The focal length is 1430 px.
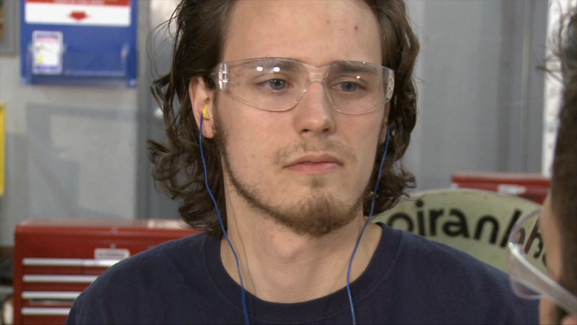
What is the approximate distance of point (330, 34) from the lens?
304 centimetres

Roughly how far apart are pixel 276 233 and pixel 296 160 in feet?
0.73

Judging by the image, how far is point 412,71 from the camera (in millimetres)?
3707

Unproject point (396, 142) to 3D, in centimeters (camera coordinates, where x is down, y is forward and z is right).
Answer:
(-5, 384, 29)

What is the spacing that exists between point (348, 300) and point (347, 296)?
1 cm

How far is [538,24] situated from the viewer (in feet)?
26.9

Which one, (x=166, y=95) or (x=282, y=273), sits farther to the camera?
(x=166, y=95)

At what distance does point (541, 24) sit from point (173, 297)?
5.42 metres

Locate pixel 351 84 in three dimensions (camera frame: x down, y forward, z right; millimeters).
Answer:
(-169, 3074, 135)

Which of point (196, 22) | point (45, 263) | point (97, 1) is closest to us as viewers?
point (196, 22)

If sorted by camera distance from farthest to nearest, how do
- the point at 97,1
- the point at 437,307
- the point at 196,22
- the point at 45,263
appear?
the point at 97,1 → the point at 45,263 → the point at 196,22 → the point at 437,307

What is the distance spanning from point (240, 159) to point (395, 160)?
2.72 feet

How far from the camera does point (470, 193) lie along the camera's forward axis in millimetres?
4012

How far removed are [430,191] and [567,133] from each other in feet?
7.91

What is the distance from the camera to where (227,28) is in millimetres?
3361

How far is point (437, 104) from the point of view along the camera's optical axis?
8477mm

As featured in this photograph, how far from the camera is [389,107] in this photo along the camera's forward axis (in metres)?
3.67

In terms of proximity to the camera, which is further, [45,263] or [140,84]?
[140,84]

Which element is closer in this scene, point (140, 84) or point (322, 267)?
point (322, 267)

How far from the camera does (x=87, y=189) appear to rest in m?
7.97

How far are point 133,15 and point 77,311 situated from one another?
4546 mm

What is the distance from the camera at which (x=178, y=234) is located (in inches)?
171

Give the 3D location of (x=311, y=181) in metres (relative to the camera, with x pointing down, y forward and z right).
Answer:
(0.04, 2.92, 0.05)
